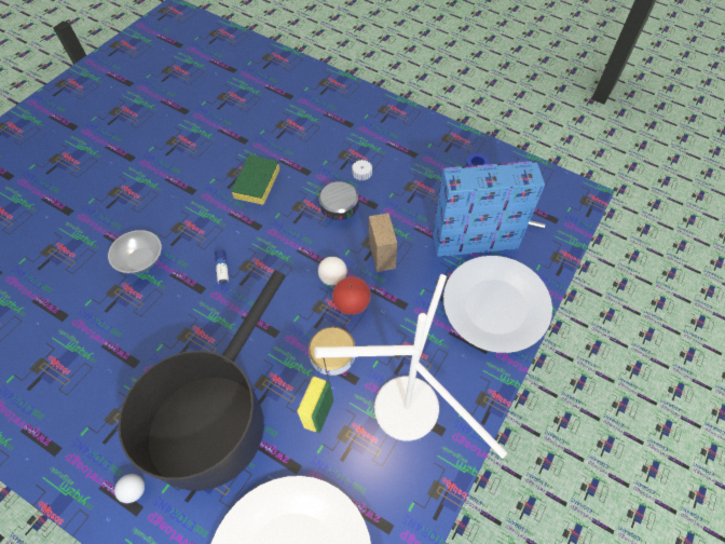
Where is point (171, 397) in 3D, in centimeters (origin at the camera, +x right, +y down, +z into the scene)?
(-33.4, 22.1, 98.0)

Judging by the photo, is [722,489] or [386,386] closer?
[386,386]

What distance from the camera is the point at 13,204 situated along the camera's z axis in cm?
121.1

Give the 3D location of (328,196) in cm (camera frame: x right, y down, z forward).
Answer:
(-7.0, -16.1, 116.5)

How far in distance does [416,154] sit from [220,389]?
680mm

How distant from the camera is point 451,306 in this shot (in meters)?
1.04

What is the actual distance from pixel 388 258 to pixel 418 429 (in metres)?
0.33

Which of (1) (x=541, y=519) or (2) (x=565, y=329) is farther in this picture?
(2) (x=565, y=329)

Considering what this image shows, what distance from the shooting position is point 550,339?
6.131 feet

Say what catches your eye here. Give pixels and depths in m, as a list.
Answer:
- ball [130, 488]: 0.869 m
- box [382, 242]: 1.028 m
- plate [497, 303]: 1.060 m
- can [331, 339]: 0.995 m

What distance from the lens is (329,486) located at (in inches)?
34.50

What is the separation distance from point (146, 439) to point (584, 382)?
1.41m

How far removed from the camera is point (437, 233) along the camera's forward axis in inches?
42.94

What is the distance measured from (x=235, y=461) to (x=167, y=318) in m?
0.34

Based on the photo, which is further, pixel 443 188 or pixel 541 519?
pixel 541 519

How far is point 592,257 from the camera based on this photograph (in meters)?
2.04

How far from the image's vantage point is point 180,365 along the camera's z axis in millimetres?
931

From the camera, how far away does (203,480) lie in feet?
2.76
